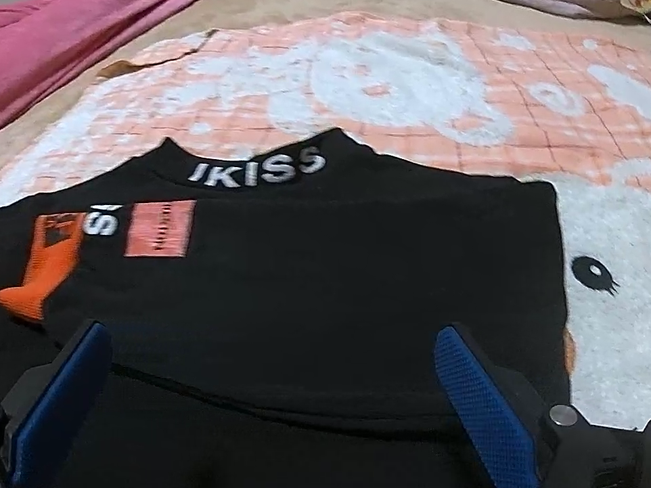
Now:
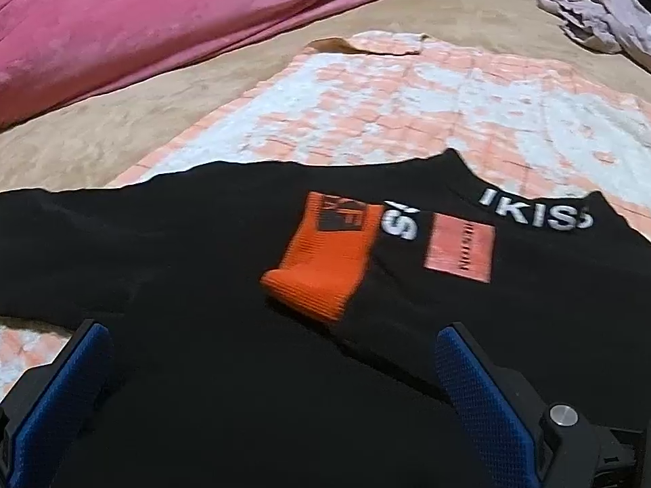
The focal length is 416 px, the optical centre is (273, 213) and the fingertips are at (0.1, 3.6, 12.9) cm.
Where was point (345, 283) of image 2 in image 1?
[47, 287]
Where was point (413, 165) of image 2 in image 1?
[129, 164]
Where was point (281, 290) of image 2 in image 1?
[6, 304]
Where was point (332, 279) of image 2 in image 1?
[41, 286]
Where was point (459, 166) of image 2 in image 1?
[172, 151]
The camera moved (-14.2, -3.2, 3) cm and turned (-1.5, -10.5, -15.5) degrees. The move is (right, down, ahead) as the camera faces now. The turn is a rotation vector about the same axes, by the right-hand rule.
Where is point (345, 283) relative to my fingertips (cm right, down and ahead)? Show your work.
In image 1: (47, 287)
Lens distortion: too large to triangulate
Depth by eye ≈ 22.1 cm
Right of the camera = (x − centre x) × depth ÷ focal length = (345 − 273) × 22.1 ÷ 416 = 3.8 cm
Down from the camera = (y − centre y) × depth ÷ focal length = (283 − 213) × 22.1 ÷ 416 = 3.7 cm
Offset = (right, down, depth) − fingertips = (3.8, 3.7, 22.1) − (0.1, 3.6, 12.9) = (3.7, 0.1, 9.2) cm
Between the fingers? no
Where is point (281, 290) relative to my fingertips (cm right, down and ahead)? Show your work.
In image 1: (6, 304)
Lens distortion: too large to triangulate
Depth by eye ≈ 22.3 cm
Right of the camera = (x − centre x) × depth ÷ focal length = (281 − 273) × 22.3 ÷ 416 = 0.4 cm
Down from the camera = (y − centre y) × depth ÷ focal length = (290 − 213) × 22.3 ÷ 416 = 4.1 cm
Offset = (right, down, depth) − fingertips = (0.4, 4.1, 22.3) − (0.1, 3.6, 12.9) = (0.3, 0.5, 9.4) cm
Between the fingers? no
